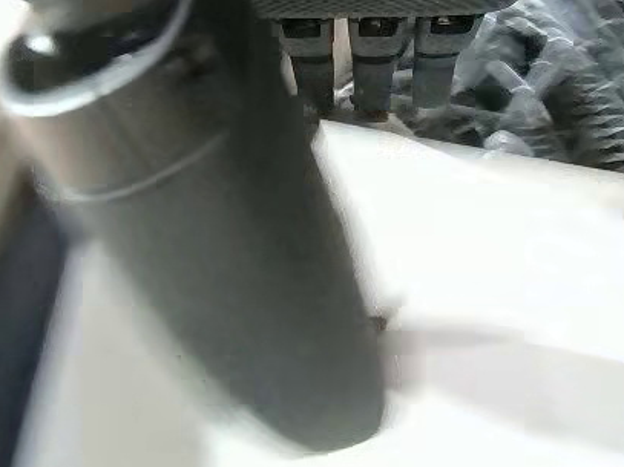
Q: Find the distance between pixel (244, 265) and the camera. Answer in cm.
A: Somewhere near 6.9 cm.
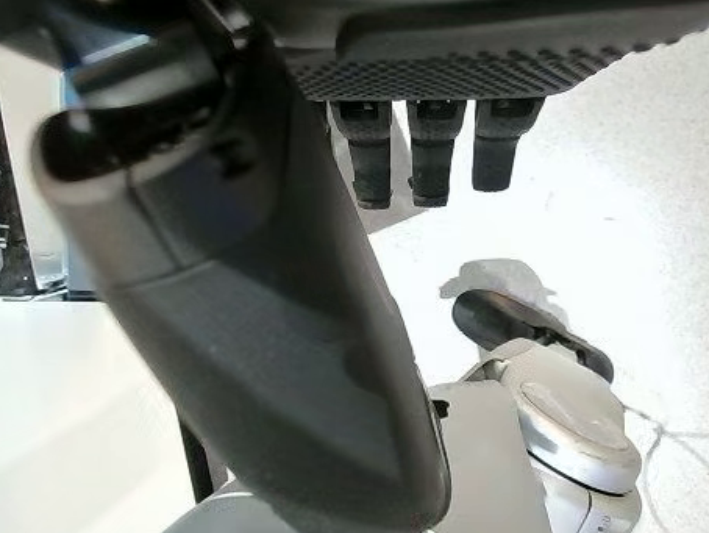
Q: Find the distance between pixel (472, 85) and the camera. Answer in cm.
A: Somewhere near 8.5 cm.
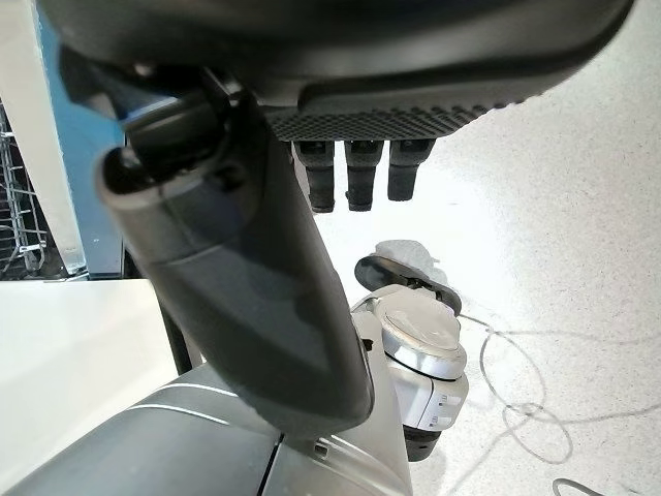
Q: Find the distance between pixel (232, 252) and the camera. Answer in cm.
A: Somewhere near 6.0 cm.
